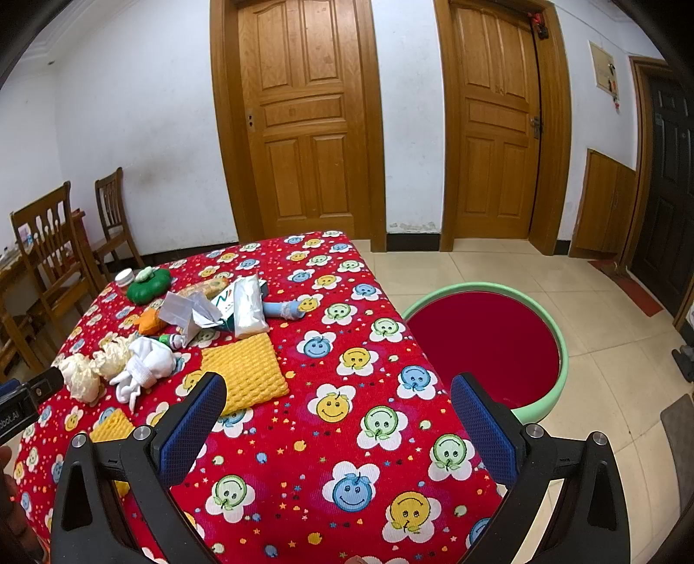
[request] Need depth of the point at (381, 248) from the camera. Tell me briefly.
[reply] Looks like 167.4 centimetres.
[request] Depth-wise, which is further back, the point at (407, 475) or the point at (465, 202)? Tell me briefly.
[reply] Farther: the point at (465, 202)
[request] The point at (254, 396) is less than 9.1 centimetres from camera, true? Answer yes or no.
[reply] No
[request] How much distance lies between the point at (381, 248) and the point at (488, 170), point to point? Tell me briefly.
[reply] Around 98.2 centimetres, point to point.
